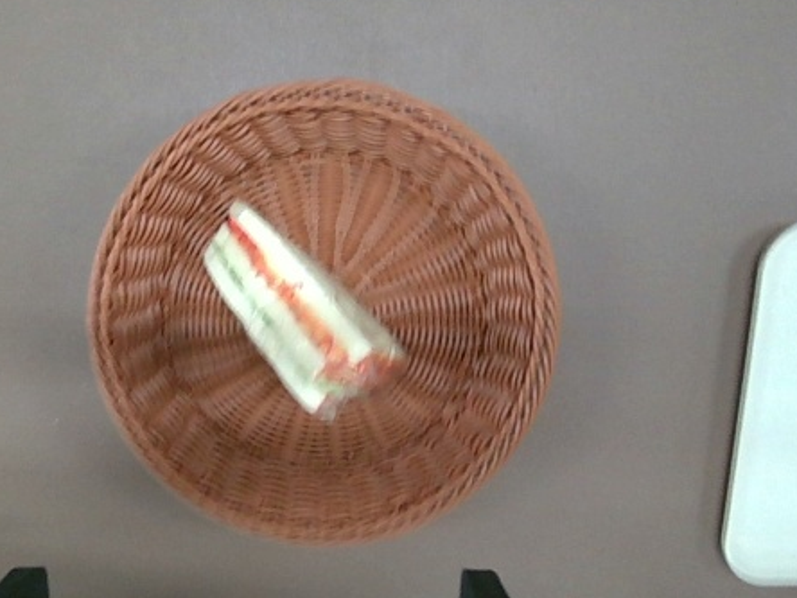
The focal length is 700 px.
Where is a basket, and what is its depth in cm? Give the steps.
Pixel: (361, 171)
Edges: (90, 312), (557, 312)
Span in pixels = 557 - 90 = 467 px
Actual span ≈ 28.9 cm
Depth = focal length * actual span / span in pixels = 700 * 28.9 / 467 = 43.3 cm
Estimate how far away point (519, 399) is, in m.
0.444
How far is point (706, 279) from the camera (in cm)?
47.7
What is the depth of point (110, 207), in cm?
47.3
